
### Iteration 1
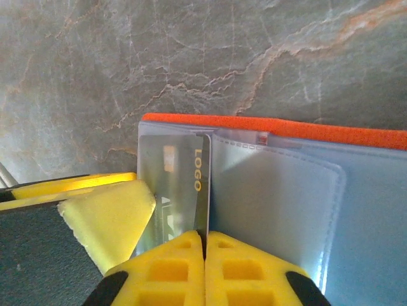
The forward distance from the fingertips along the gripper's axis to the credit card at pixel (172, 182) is 2.3 centimeters.
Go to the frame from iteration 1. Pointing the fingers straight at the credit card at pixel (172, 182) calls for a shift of 1.5 centimeters left and 1.3 centimeters up.

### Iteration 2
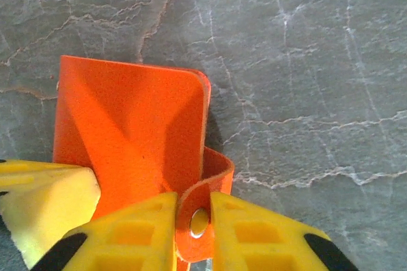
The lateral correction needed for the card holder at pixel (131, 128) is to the left.
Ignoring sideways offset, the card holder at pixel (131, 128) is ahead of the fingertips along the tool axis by 1.9 centimeters.
